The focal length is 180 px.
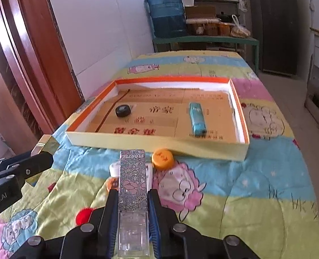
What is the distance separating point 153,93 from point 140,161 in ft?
1.02

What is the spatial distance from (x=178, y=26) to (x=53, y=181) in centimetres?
132.6

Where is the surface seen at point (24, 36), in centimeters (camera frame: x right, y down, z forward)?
(-29.3, -23.1, 26.7)

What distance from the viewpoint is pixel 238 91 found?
39.7 cm

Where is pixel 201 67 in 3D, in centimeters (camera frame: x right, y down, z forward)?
(14.8, -21.7, 56.7)

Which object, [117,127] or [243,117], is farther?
[117,127]

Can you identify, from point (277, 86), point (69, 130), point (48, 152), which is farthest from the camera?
point (277, 86)

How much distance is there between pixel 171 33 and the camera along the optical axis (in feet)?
3.94

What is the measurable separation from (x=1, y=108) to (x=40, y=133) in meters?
0.21

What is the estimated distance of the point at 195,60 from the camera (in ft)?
2.10

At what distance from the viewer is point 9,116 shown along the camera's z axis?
473 mm

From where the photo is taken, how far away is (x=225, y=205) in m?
0.18

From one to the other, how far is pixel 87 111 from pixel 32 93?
18.5 cm

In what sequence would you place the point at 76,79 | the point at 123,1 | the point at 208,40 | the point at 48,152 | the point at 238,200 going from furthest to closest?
the point at 208,40 → the point at 123,1 → the point at 76,79 → the point at 238,200 → the point at 48,152

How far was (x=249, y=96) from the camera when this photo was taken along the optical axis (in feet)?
1.24

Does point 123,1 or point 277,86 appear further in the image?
point 277,86

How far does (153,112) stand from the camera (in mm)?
343

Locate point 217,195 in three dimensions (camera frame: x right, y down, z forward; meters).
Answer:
(0.073, 0.077, 0.192)

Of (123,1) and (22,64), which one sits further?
(123,1)

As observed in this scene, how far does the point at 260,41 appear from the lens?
5.734 ft

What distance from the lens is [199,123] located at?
0.28 m

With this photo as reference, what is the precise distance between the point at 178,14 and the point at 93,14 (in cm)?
87.0

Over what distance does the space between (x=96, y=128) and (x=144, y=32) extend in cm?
96.2
